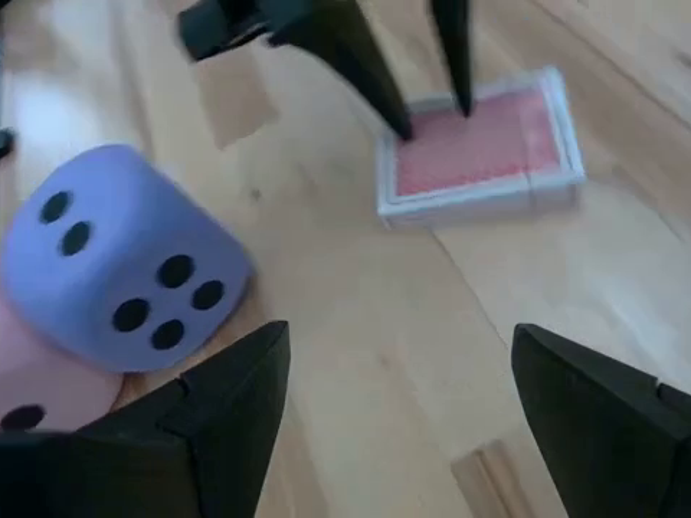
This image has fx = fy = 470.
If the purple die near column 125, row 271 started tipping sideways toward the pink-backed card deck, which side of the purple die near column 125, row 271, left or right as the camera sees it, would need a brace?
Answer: Right.
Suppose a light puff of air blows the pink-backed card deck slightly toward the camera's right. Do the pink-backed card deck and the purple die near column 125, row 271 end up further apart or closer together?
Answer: Further apart.
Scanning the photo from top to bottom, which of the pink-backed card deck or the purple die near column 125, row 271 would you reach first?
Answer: The pink-backed card deck.
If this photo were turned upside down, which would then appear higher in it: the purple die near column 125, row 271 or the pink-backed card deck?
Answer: The purple die.
